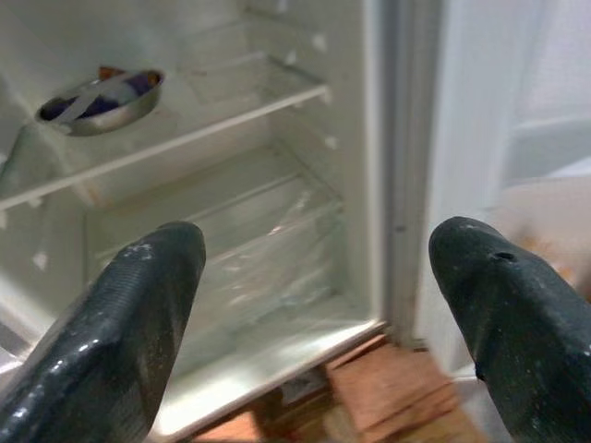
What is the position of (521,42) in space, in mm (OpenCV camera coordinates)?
(145, -117, 240)

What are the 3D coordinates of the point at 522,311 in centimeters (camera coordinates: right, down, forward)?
(3.9, 1.5, 6.5)

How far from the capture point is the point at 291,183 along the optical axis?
66.1 cm

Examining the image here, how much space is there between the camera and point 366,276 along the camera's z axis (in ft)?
1.982

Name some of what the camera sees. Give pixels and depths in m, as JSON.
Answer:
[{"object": "metal bowl", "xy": [101, 97], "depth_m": 0.460}]

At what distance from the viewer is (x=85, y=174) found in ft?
1.281

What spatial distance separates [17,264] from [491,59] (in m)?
0.455

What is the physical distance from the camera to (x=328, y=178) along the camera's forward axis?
57.7 centimetres

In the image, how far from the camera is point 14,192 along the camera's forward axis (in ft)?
1.289

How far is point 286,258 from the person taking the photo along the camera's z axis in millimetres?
602

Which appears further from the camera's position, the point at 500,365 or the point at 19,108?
the point at 19,108

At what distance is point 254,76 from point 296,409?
679 millimetres

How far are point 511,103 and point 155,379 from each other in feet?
0.935

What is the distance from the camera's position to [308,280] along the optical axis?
662mm

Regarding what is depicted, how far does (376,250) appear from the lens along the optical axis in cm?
53.7

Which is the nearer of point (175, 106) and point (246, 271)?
point (175, 106)

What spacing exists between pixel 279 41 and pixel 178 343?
19.96 inches

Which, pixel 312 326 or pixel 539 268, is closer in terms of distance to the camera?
pixel 539 268
